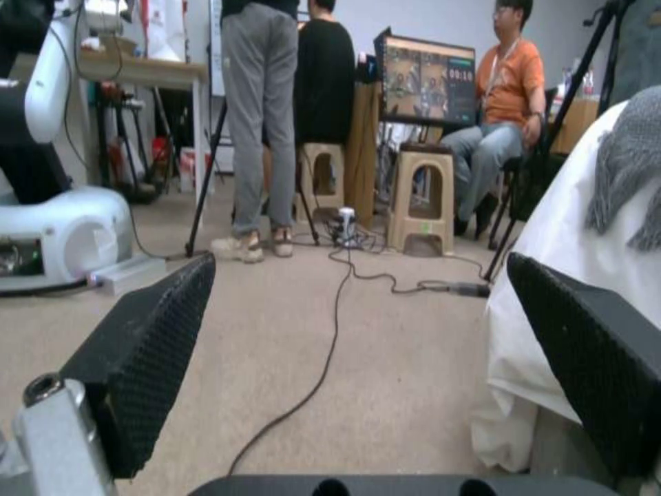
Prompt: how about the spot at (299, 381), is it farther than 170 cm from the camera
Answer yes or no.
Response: No.

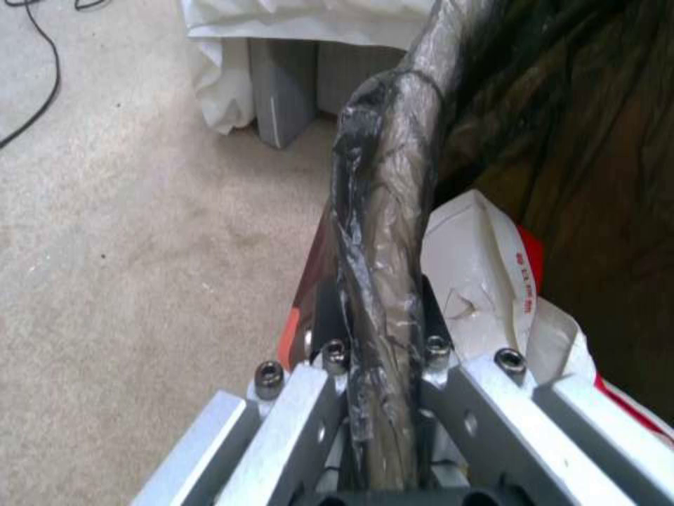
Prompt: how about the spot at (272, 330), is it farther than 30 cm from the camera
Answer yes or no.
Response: Yes.

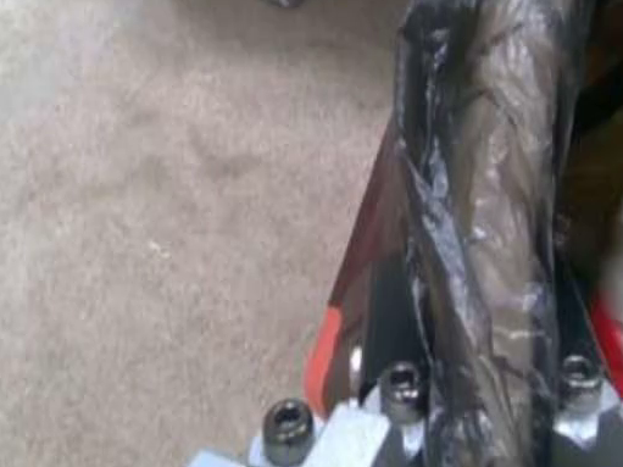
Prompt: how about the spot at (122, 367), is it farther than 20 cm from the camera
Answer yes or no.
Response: Yes.

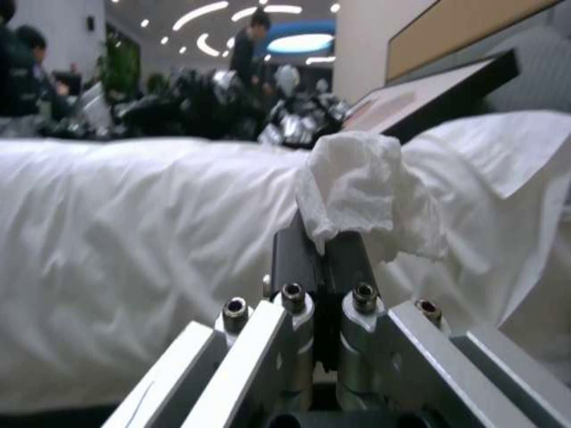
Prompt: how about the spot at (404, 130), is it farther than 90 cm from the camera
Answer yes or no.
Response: No.

